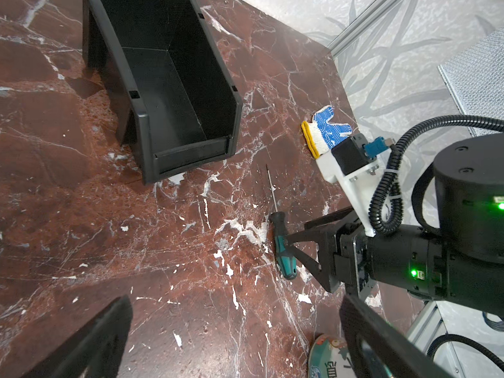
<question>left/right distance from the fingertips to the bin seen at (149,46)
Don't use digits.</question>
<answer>Left: eleven centimetres</answer>
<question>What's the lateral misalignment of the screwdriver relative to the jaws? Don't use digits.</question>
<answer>Right: seven centimetres</answer>
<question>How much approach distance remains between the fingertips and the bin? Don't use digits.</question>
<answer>Twenty-eight centimetres</answer>
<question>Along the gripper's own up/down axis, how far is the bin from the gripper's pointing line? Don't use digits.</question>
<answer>Up: eleven centimetres</answer>
